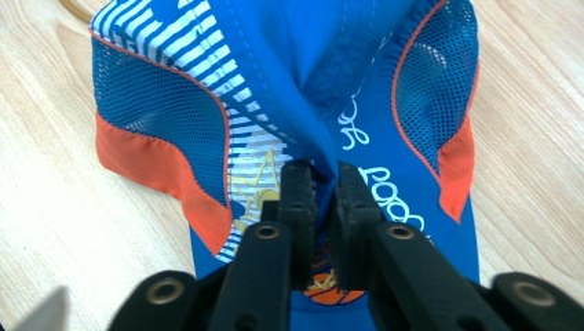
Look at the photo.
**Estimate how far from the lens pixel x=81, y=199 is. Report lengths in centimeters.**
Around 17.7cm

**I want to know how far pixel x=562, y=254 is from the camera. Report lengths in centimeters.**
Around 16.8cm

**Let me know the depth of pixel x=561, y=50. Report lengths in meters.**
Around 0.186m

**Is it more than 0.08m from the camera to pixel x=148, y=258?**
Yes

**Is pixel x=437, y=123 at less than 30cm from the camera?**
Yes

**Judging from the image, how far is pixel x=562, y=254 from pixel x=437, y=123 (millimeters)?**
Around 109mm

